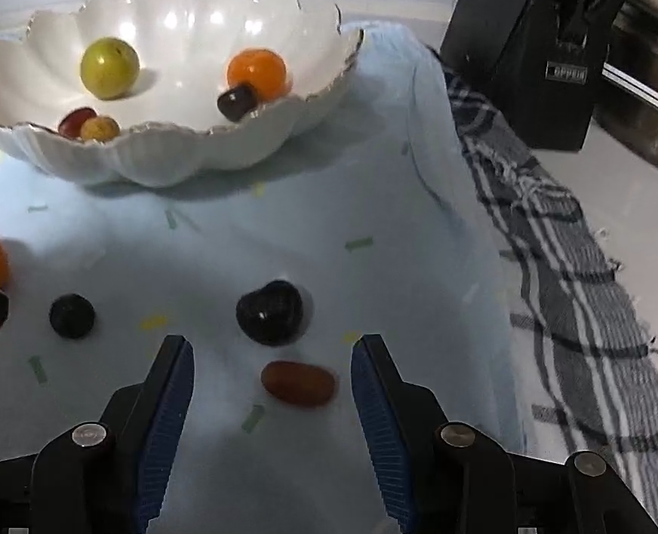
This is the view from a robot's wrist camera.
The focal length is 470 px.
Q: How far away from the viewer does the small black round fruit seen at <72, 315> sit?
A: 7 inches
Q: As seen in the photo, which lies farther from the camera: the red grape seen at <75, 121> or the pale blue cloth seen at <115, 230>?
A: the red grape
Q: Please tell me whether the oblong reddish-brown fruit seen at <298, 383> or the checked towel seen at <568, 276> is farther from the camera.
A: the checked towel
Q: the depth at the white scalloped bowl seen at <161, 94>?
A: 13 inches
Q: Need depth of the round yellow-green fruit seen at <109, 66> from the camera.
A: 11 inches
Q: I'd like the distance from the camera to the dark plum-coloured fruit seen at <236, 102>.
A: 12 inches
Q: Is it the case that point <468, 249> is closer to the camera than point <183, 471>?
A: no
